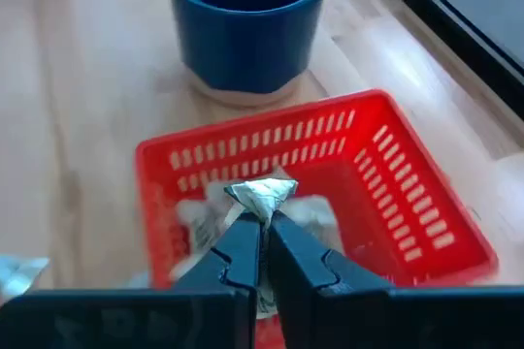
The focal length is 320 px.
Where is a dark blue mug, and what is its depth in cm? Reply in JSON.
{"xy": [245, 38], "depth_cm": 19.1}
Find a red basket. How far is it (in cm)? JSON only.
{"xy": [343, 142], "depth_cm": 21.5}
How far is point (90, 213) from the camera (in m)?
0.21
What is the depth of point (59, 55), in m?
0.28
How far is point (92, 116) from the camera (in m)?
0.25
